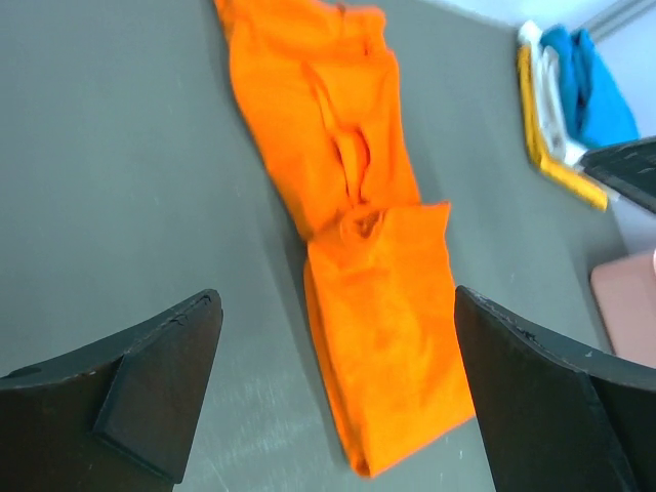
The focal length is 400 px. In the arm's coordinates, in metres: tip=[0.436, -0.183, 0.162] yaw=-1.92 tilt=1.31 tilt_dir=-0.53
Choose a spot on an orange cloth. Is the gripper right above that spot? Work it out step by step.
Orange cloth: pixel (315, 69)
Spot straight below the gripper: (219, 344)
Error right in the picture ≈ 0.045 m
Error up in the picture ≈ 0.229 m
Picture right, in the arm's axes = (cos(yaw), sin(yaw)) = (cos(-1.92), sin(-1.92)) = (-0.342, -0.940)
Picture up, in the arm's axes = (-sin(yaw), cos(yaw)) = (0.940, -0.342)
Move = error right × picture right + error up × picture up = 0.045 × (-0.342, -0.940) + 0.229 × (0.940, -0.342) = (0.200, -0.121) m
New position = tip + move = (0.436, -0.183) + (0.200, -0.121) = (0.636, -0.304) m
Length of the move = √(0.200² + (-0.121)²) = 0.234 m
Lined up (within 0.02 m)? 0.234 ≥ 0.02, so no
